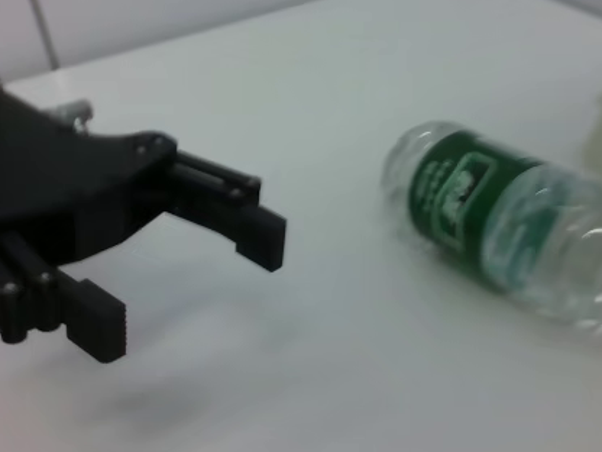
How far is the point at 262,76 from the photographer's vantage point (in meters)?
0.697

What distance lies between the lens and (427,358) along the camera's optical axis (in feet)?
1.273

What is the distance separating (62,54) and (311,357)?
1.595ft

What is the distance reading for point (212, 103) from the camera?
0.666m

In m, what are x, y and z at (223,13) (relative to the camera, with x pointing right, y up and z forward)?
(-0.072, 0.198, 0.815)

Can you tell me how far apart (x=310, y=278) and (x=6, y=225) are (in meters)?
0.183

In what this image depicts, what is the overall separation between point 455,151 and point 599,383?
0.126 meters

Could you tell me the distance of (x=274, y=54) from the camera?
73.4 cm

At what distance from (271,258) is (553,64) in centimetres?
36.1

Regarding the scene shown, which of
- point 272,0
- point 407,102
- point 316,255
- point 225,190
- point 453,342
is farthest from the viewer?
point 272,0

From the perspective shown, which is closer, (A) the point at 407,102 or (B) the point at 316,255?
(B) the point at 316,255

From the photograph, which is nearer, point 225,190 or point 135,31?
point 225,190

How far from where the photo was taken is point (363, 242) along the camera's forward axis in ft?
1.555

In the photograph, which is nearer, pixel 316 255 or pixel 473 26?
pixel 316 255

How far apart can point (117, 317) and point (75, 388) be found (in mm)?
143

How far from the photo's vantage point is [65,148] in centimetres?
34.0

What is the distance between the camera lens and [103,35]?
2.590 feet

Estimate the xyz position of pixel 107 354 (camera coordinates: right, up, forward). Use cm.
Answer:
(-6.2, -4.1, 29.0)

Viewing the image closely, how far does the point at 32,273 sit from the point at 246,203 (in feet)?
0.289

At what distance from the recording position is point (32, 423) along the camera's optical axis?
40.1 centimetres

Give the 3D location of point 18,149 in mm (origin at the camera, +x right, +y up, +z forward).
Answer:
(-105, 29, 337)

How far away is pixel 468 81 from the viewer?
24.57 inches

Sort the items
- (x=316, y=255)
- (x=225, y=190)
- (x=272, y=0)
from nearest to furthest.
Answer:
(x=225, y=190), (x=316, y=255), (x=272, y=0)
